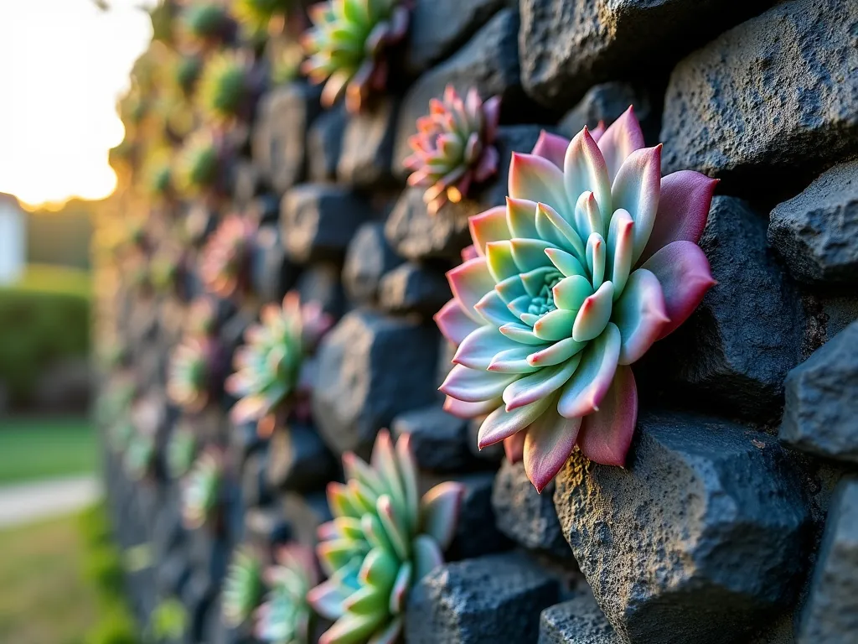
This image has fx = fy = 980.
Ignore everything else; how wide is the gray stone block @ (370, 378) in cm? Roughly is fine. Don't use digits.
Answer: Nine centimetres.
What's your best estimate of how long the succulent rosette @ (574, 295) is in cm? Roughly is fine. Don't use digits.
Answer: Fifteen centimetres.
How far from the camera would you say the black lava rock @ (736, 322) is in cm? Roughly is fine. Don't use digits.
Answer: Forty-one centimetres.
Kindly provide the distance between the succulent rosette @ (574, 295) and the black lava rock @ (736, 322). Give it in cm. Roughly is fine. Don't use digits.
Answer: Seven centimetres.
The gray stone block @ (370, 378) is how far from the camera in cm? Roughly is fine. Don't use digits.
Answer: Sixty-one centimetres.
